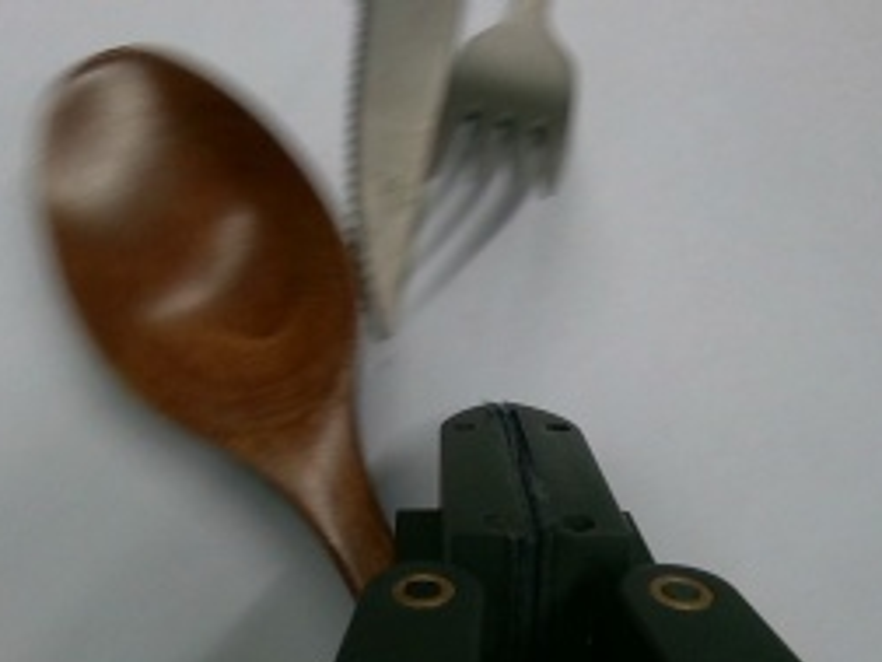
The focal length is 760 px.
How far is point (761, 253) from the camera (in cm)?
12.9
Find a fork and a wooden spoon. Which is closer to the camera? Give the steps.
Fork: pixel (512, 82), depth ≈ 13.6 cm
Wooden spoon: pixel (204, 257), depth ≈ 9.9 cm
Depths: 9.9 < 13.6
Closer to the camera: wooden spoon
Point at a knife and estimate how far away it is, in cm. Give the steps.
Position in the image: (404, 117)
Endpoints: (353, 161), (429, 168)
Size in the image = √((429 - 353)² + (168 - 161)²) = 76 px
Real size ≈ 1.3 cm
Depth = focal length × real size / size in the image = 760 × 1.3 / 76 = 13.0 cm
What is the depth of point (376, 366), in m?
0.11
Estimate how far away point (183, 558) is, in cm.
10.7
